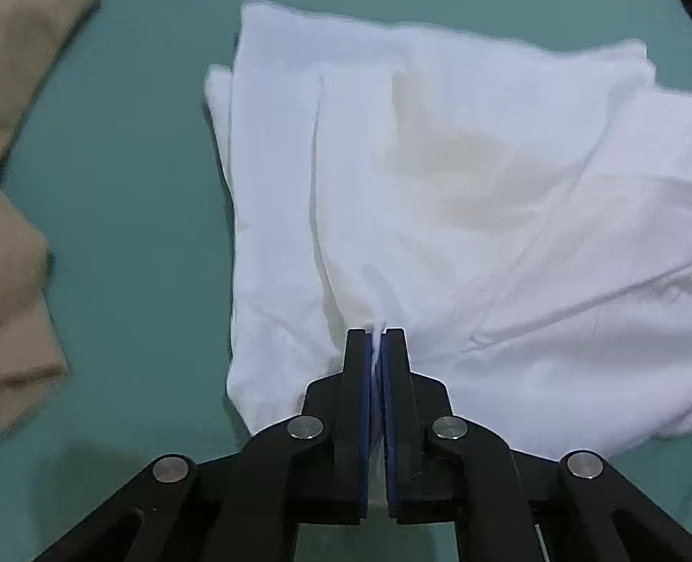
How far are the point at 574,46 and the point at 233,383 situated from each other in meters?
0.34

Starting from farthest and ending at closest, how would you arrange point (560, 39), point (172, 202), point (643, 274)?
point (560, 39)
point (172, 202)
point (643, 274)

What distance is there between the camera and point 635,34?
324 mm

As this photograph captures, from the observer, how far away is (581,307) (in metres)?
0.14

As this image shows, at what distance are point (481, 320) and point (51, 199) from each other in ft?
0.56

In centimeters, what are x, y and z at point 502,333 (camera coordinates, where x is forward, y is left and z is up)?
(13.6, -5.1, -1.8)

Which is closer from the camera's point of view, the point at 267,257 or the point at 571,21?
the point at 267,257

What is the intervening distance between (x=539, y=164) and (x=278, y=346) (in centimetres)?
11.9

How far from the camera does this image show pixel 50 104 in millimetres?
165

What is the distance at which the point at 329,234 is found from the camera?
150mm

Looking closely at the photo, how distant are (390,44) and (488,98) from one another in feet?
0.20

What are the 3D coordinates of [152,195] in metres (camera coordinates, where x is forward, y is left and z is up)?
(0.158, 0.077, 0.032)

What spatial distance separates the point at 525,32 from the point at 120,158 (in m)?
0.28

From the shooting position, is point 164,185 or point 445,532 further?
point 164,185

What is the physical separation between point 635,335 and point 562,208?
56 mm

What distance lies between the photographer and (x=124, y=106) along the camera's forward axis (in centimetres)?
17.2

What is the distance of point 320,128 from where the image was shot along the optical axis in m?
0.17

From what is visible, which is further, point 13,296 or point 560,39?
point 560,39

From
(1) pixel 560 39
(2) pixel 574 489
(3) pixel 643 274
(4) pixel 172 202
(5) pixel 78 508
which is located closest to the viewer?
(2) pixel 574 489

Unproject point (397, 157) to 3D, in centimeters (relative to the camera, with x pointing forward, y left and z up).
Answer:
(16.6, -2.0, 4.8)

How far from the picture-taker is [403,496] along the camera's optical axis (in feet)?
0.22

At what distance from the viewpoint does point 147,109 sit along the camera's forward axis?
0.17 metres

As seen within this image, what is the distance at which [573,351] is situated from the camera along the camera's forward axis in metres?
0.14
